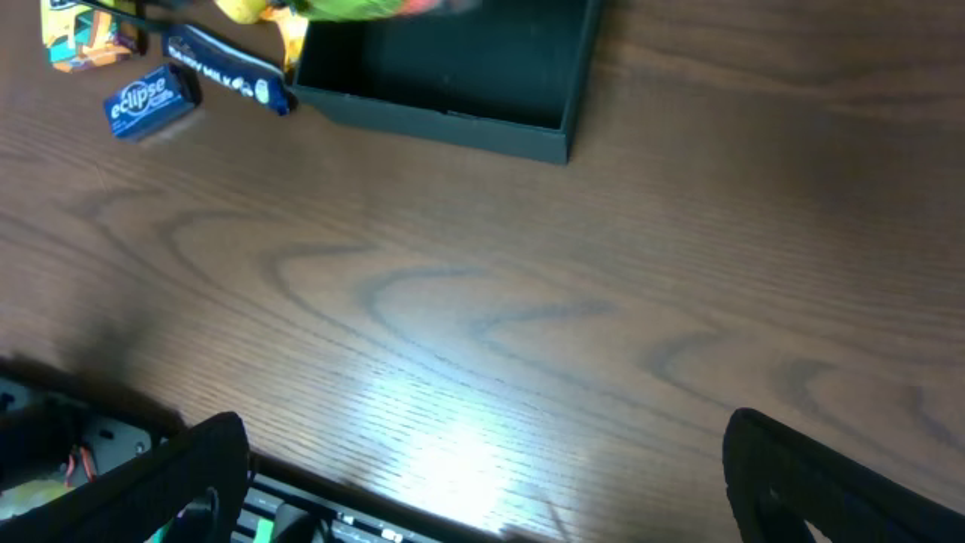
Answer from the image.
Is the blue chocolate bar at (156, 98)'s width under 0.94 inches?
nope
